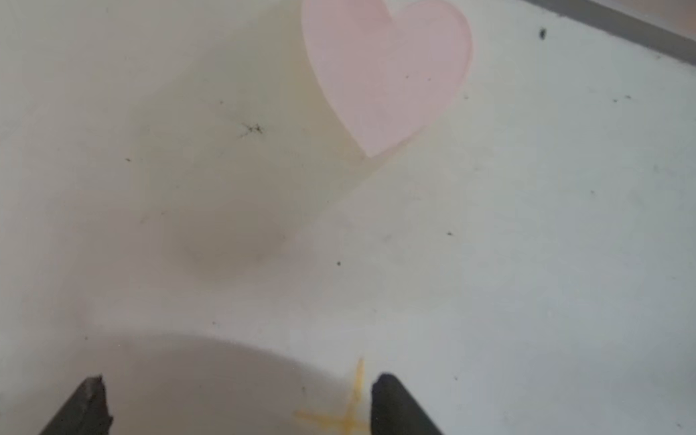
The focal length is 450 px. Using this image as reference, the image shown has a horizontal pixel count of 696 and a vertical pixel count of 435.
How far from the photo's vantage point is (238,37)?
11.6 centimetres

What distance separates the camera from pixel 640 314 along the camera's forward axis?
16.6 centimetres

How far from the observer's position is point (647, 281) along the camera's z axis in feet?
0.548

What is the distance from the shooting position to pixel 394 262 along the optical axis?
0.136m

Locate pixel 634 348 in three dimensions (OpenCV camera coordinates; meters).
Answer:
(0.082, 0.034, 0.166)

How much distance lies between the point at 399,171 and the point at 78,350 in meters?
0.096

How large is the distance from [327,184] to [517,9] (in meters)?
0.080

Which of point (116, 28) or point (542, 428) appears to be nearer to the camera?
point (116, 28)

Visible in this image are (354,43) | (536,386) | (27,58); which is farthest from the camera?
(536,386)

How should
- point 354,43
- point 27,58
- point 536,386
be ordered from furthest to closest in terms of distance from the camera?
1. point 536,386
2. point 354,43
3. point 27,58

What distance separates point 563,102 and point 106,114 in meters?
0.136

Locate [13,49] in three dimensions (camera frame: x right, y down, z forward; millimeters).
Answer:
(-84, -39, 94)

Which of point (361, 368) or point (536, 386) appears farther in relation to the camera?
point (536, 386)

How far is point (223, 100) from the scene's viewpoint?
11.5cm

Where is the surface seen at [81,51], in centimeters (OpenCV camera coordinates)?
(-6.8, -3.9, 10.1)

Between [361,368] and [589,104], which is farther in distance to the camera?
[589,104]

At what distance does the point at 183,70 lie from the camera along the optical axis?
11.1cm

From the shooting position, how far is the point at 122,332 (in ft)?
0.356

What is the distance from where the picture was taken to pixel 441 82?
138 mm

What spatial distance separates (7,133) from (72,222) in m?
0.026

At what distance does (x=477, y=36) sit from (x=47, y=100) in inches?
4.89

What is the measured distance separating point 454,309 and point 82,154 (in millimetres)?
110

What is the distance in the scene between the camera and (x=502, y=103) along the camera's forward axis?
147 mm
